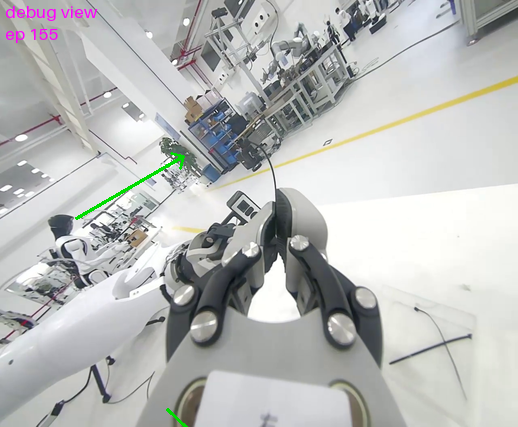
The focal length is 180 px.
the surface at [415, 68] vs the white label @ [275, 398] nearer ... the white label @ [275, 398]
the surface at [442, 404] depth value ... 0.18 meters
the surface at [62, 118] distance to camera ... 5.14 meters
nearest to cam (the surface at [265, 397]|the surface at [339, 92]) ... the surface at [265, 397]
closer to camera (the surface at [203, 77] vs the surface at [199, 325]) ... the surface at [199, 325]
